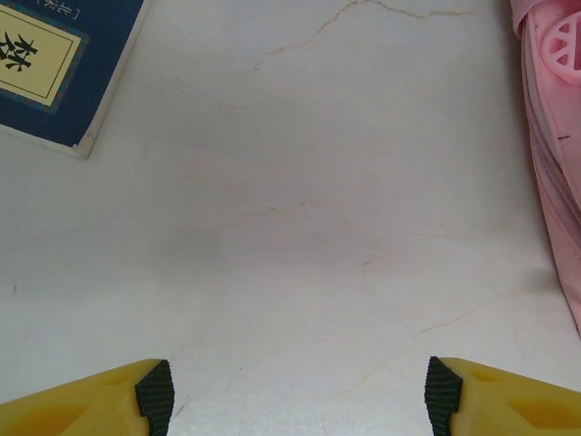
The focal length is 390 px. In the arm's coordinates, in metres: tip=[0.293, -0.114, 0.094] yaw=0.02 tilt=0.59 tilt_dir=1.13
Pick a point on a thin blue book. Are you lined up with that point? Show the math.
Thin blue book: at (54, 56)
Where the gripper would land: (248, 328)
Offset right in the picture ≈ -0.077 m
Offset up in the picture ≈ 0.109 m
Picture right, in the arm's axes = (cos(yaw), sin(yaw)) = (cos(0.02), sin(0.02)) = (1.000, 0.020)
Picture up, in the arm's axes = (-sin(yaw), cos(yaw)) = (-0.020, 1.000)
Move = offset right × picture right + offset up × picture up = -0.077 × (1.000, 0.020) + 0.109 × (-0.020, 1.000) = (-0.079, 0.107) m
New position = tip + move = (0.293, -0.114) + (-0.079, 0.107) = (0.214, -0.007) m
Distance to move = √((-0.079)² + 0.107²) = 0.133 m
Lined up (within 0.02 m)? 0.133 ≥ 0.02, so no
